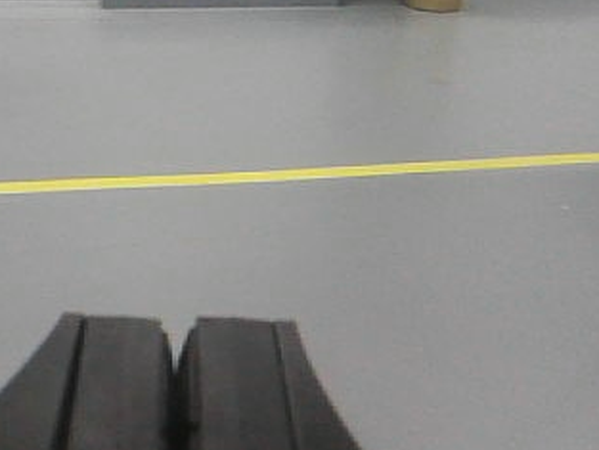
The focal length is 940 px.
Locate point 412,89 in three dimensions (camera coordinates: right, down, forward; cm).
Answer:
(34.2, -41.9, 297.5)

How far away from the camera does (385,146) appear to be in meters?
2.545

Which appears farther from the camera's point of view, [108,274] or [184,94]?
[184,94]

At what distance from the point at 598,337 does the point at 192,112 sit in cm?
124.1

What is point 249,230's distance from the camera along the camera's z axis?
2.032 m

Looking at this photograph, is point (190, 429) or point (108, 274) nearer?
point (190, 429)

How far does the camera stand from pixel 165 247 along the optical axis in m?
1.913

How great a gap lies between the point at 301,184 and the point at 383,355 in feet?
2.217

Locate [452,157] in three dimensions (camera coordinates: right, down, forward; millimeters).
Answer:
(386, -174, 2510)

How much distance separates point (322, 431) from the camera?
0.368 feet

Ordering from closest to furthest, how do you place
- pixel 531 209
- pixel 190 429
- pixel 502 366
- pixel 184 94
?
pixel 190 429
pixel 502 366
pixel 531 209
pixel 184 94

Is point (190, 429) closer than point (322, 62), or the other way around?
point (190, 429)

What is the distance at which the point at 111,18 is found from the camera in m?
3.375

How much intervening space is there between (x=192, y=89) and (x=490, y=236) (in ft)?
3.422

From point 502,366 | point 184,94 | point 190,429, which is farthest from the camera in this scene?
point 184,94

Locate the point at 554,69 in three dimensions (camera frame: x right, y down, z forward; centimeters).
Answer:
(82.6, -51.5, 327.1)

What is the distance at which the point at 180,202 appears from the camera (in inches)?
83.14

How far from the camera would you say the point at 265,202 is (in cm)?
216.7

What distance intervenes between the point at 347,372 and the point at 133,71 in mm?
1537

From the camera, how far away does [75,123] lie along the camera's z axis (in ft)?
8.021

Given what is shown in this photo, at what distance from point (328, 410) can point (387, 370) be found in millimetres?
1569

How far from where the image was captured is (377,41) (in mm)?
3403

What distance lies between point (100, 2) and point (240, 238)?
66.18 inches
